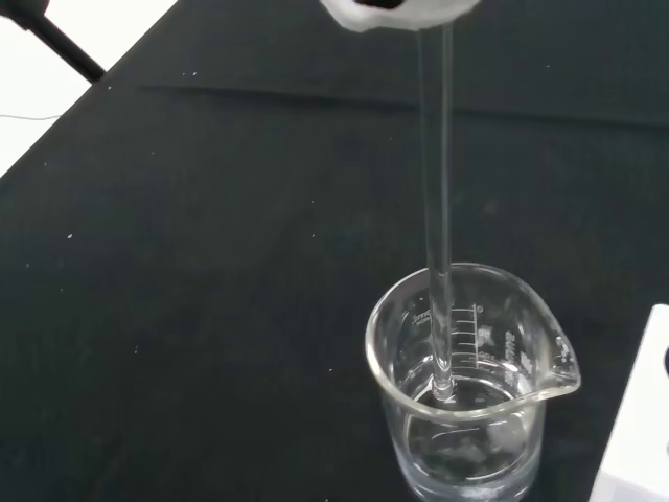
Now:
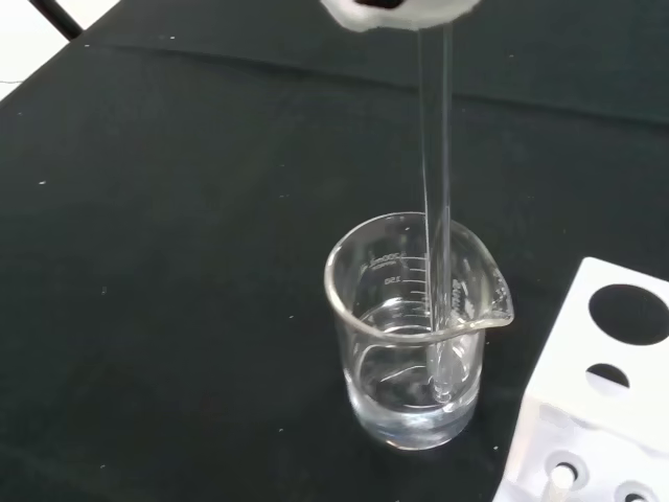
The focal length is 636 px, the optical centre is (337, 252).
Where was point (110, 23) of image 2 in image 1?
[131, 63]
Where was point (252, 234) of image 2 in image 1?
[284, 279]
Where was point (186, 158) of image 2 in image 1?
[213, 200]
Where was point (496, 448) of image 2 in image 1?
out of view
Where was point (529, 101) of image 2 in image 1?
[571, 116]
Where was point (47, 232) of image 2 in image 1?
[75, 287]
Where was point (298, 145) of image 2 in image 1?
[327, 179]
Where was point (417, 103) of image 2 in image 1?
[450, 125]
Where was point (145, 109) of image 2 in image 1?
[170, 150]
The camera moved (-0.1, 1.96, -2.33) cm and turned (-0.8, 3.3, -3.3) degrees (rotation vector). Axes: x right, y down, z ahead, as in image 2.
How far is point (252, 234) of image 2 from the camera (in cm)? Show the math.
In image 1: (284, 279)
Lens distortion: small
With the camera's turn undone = (284, 279) rotated by (0.8, -3.3, 3.3) degrees = (246, 266)
Parallax in y = 266 − 234 = 32 px
Pixels from centre = 266 − 252 = 14 px
Depth = (focal length × move down − pixels from centre × move ahead) / parallax = (636 × 1.96 − 14 × (-2.33)) / 32 = (1246.56 − (-32.62)) / 32 = 1279.18 / 32 = 40.0 cm
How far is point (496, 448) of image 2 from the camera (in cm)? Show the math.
In image 1: out of view, so can't triangulate
Depth ≈ 30.3 cm
